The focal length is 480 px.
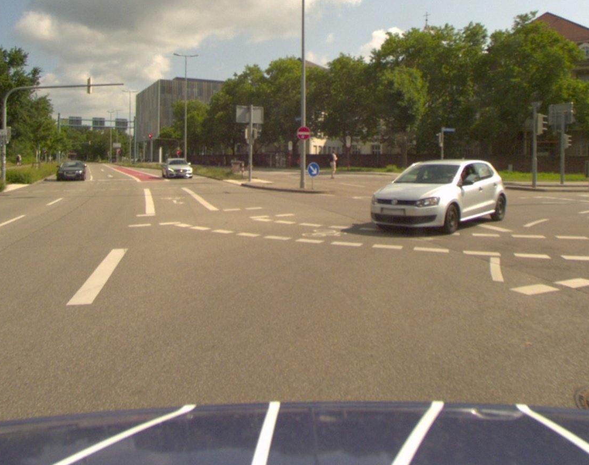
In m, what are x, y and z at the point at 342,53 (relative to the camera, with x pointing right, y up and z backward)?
(6.57, 24.73, -64.24)

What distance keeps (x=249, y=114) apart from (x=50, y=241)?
65.1ft

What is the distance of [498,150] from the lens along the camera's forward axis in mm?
71049

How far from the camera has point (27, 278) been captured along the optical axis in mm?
6819

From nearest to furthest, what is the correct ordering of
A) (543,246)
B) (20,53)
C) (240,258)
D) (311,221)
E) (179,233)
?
(240,258), (543,246), (179,233), (311,221), (20,53)

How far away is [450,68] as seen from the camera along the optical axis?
61385 millimetres

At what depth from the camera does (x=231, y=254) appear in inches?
328

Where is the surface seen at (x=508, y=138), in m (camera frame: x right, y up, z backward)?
(26.58, 11.84, -60.06)

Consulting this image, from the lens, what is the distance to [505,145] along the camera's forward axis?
60410mm

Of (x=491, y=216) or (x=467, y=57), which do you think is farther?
(x=467, y=57)

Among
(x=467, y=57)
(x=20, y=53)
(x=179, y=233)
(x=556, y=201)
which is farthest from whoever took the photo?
(x=20, y=53)

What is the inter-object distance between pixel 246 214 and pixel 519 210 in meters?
7.91

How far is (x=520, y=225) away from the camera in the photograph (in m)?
11.5

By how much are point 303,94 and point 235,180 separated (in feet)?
160

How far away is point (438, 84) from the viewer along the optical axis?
62.5 meters

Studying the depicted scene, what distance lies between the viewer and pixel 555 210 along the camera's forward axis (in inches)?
560

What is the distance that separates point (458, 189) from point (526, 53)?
51.7 meters

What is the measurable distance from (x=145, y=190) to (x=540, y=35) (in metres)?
51.5

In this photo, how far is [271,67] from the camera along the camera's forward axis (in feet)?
241

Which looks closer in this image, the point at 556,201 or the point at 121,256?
the point at 121,256

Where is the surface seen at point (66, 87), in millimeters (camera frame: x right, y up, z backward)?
(-12299, 7756, -24599)

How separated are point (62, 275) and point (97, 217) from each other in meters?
7.07

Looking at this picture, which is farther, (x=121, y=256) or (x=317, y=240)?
(x=317, y=240)
